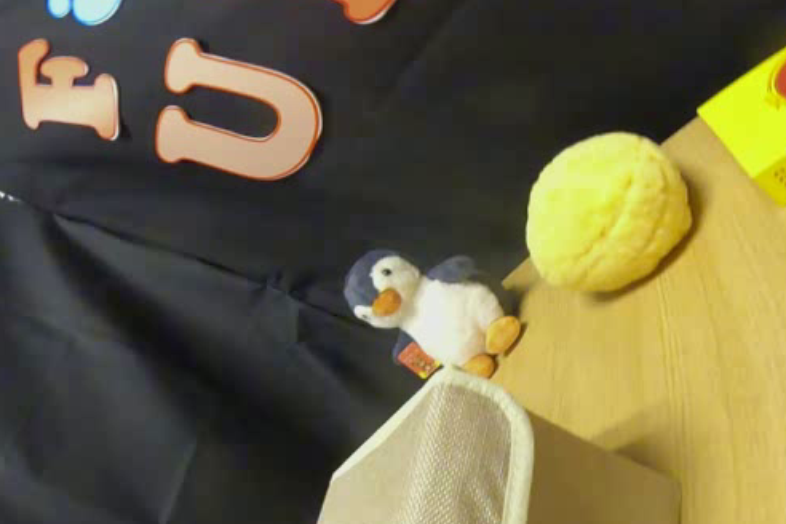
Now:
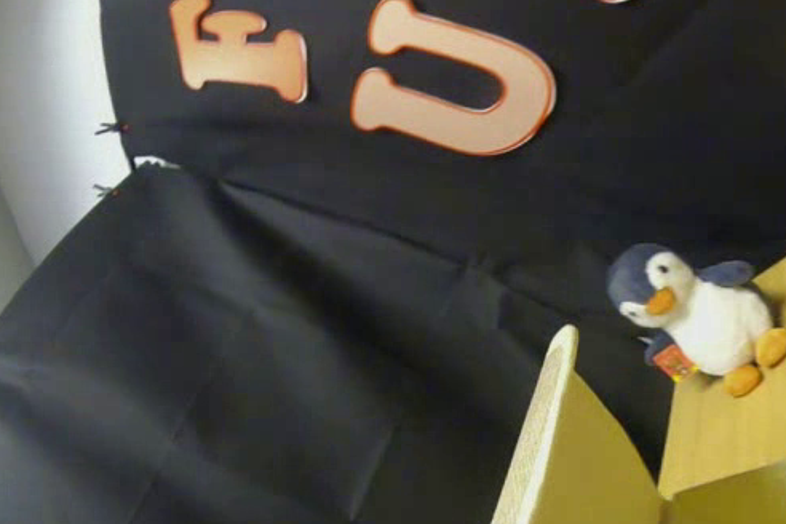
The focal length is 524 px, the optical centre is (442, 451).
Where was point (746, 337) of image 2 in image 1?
[473, 329]
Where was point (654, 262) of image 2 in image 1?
[379, 266]
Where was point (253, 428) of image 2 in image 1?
[72, 448]
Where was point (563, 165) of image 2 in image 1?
[337, 181]
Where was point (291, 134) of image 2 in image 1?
[111, 168]
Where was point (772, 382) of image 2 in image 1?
[504, 370]
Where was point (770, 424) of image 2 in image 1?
hidden
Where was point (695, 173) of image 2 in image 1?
[459, 179]
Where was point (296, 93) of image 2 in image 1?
[110, 132]
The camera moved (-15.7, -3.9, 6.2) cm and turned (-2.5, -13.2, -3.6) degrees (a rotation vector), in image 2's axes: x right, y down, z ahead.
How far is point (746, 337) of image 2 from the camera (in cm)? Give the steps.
Same point in image 1: (473, 329)
Lens distortion: too large to triangulate
Depth ≈ 51.8 cm
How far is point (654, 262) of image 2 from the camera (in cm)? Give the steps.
Same point in image 1: (379, 266)
Lens distortion: too large to triangulate
Depth ≈ 50.7 cm
